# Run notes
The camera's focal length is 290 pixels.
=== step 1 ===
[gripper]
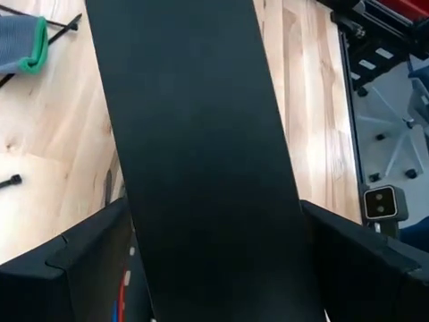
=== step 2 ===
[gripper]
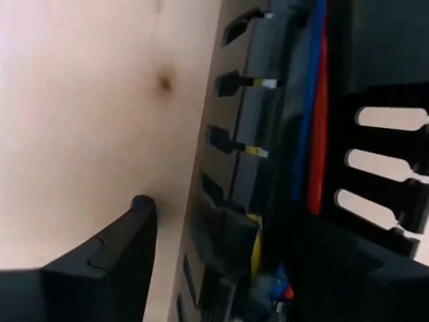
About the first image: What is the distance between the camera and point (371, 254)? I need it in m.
around 0.070m
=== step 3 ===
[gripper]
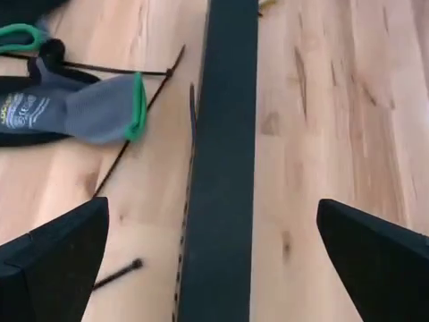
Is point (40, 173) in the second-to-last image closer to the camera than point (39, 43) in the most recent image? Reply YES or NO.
YES
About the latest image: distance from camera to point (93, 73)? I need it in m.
around 0.299m
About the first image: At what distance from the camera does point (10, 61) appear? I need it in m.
around 0.265m
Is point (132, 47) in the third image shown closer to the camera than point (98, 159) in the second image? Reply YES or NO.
NO
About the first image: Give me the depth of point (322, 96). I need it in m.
around 0.510m
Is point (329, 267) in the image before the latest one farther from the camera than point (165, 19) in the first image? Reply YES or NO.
NO
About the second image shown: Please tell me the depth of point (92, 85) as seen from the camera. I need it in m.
around 0.087m
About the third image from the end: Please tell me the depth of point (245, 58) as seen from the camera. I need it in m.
around 0.095m
